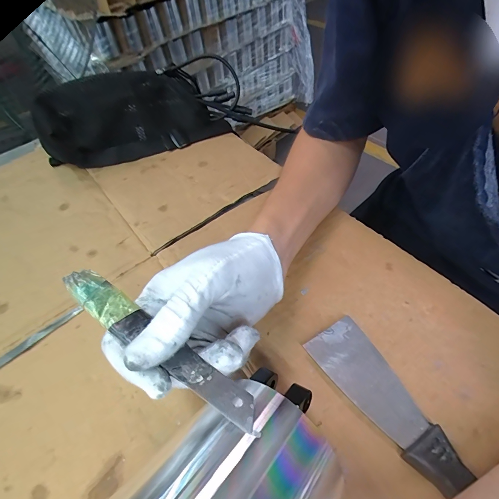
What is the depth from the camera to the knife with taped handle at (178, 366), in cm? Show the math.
Opposite edges: (64, 278), (260, 435)
Actual size across the view ≈ 14.1 cm
Size in the image = √((260 − 64)² + (435 − 278)²) = 251 px
Focal length ≈ 300 px
Distance from the camera = focal length × actual size ÷ size in the image = 300 × 14.1 ÷ 251 = 16.9 cm
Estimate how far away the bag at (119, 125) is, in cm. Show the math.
Opposite edges: (50, 163), (224, 119)
Actual size across the view ≈ 24.4 cm
Size in the image = √((224 − 50)² + (163 − 119)²) = 179 px
Distance from the camera = focal length × actual size ÷ size in the image = 300 × 24.4 ÷ 179 = 40.9 cm
